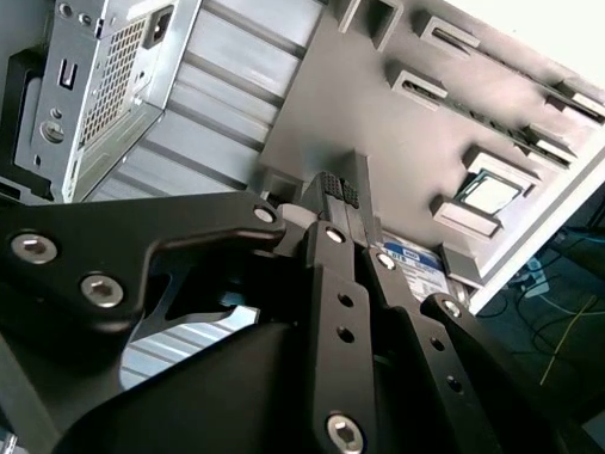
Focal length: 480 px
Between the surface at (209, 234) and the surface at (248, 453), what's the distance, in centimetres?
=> My estimate is 4.8cm.
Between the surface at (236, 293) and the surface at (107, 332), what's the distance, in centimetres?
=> My estimate is 4.9cm.
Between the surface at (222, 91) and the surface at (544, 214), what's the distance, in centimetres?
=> My estimate is 28.0cm.
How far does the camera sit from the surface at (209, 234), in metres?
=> 0.099m or so.
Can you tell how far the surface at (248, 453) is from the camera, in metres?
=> About 0.063m from the camera.
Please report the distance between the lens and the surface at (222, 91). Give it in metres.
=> 0.350m, roughly.
